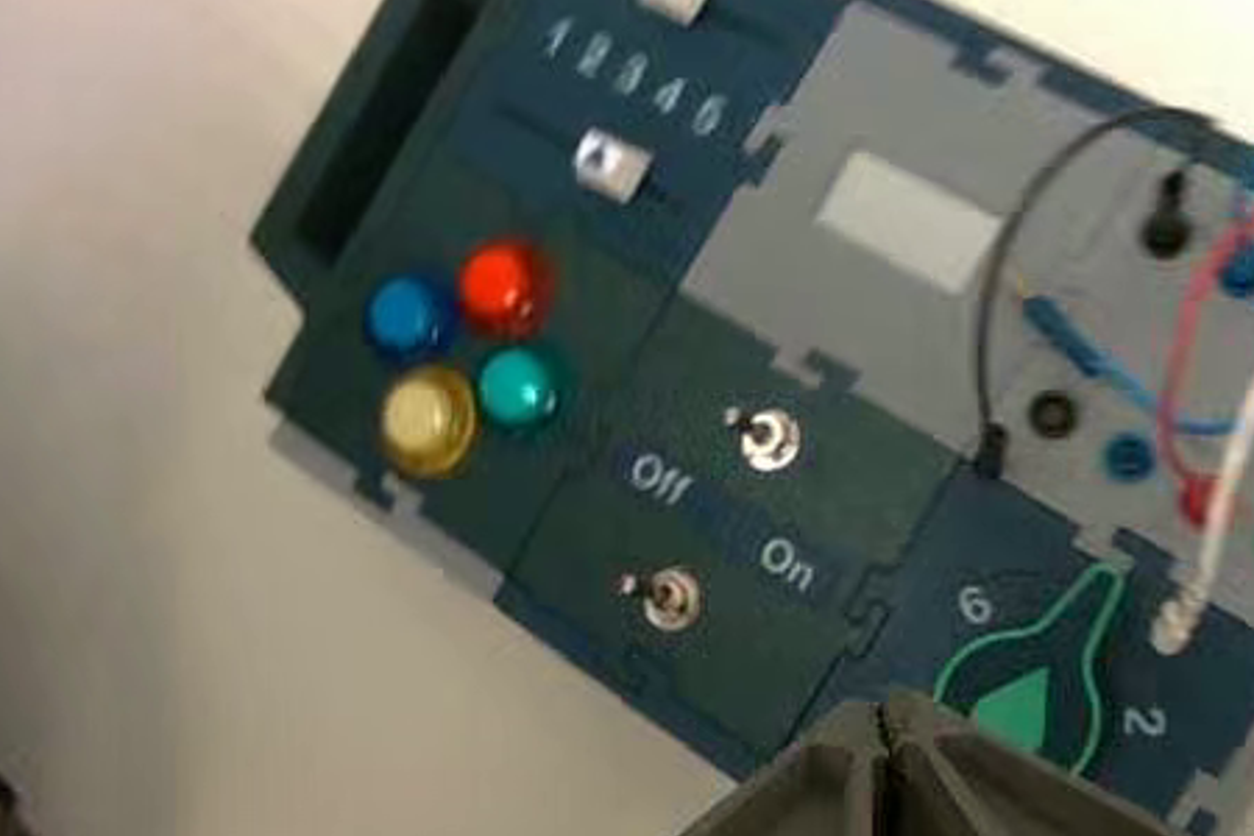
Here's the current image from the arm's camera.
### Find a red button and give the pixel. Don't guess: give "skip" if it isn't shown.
column 500, row 285

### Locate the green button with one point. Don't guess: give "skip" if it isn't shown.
column 516, row 385

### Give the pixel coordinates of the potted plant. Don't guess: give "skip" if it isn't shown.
skip

